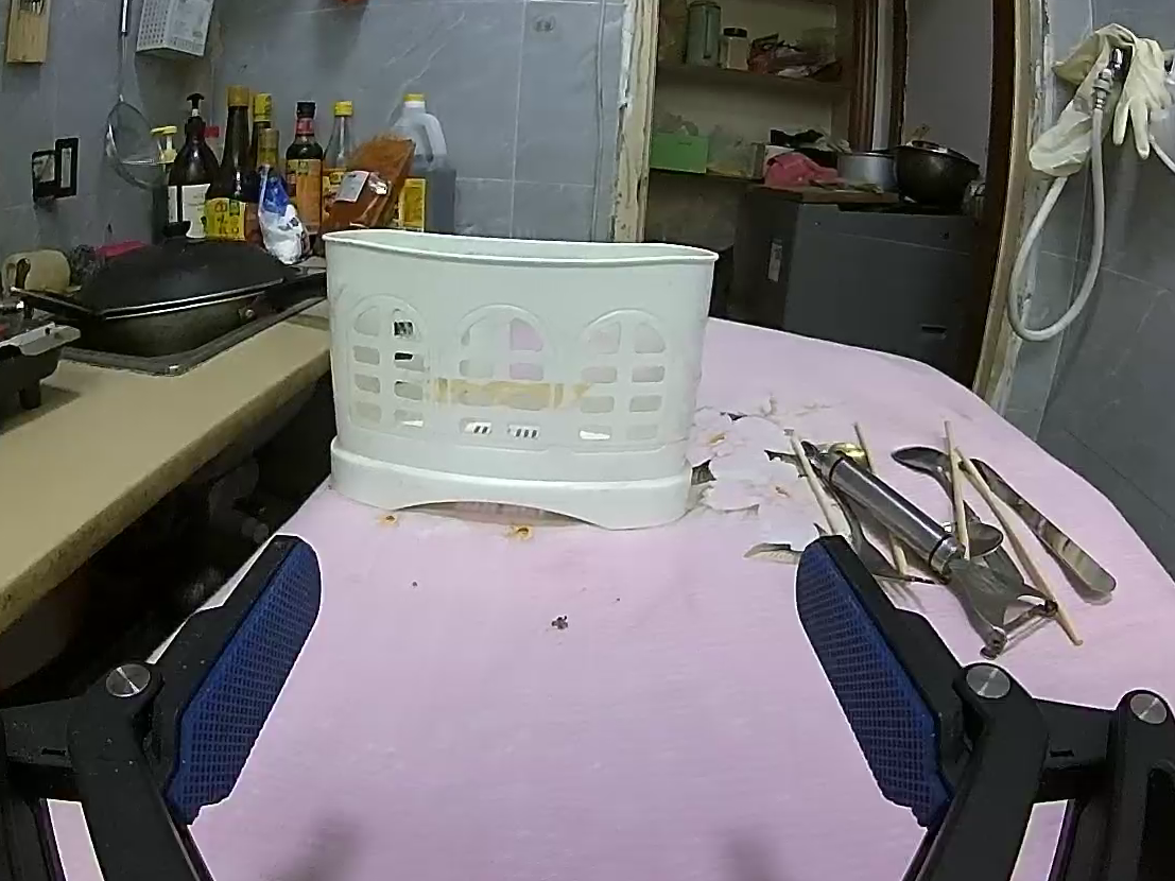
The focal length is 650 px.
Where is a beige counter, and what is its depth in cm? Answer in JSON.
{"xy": [17, 500], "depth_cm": 25.3}
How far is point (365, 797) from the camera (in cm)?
14.8
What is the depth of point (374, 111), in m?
0.991
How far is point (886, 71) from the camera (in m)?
1.841
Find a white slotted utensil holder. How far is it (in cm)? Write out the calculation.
Position in the image: (516, 378)
Edge pixels: (333, 371), (698, 389)
Size in pixels = √((698 − 333)² + (389 − 371)²) = 365 px
Actual size ≈ 17.6 cm
Distance from the camera = focal length × actual size / size in pixels = 650 × 17.6 / 365 = 31.3 cm
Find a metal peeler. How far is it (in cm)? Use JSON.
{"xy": [919, 521], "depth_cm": 28.5}
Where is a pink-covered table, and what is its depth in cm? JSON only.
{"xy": [548, 712], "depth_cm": 18.8}
